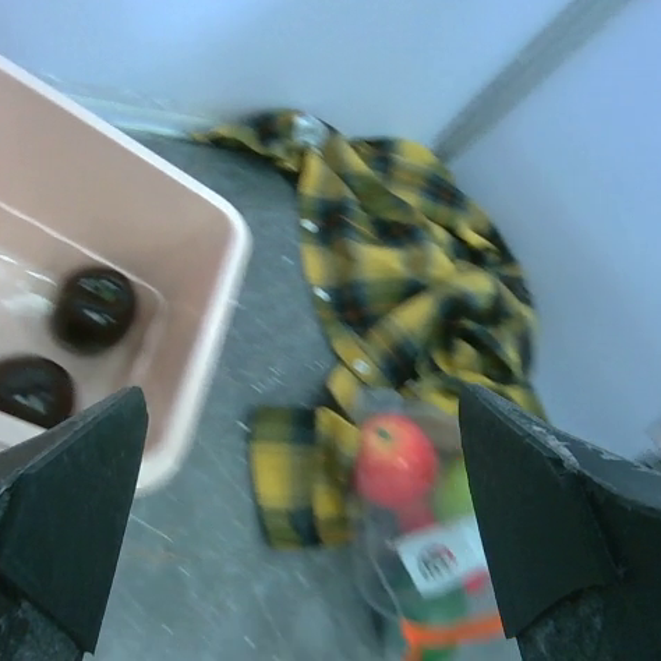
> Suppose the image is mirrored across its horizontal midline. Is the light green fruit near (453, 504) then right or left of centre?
right
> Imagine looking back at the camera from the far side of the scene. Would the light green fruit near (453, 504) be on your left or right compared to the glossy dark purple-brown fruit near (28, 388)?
left
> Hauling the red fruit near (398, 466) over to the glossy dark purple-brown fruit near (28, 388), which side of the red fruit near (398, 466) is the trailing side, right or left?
right
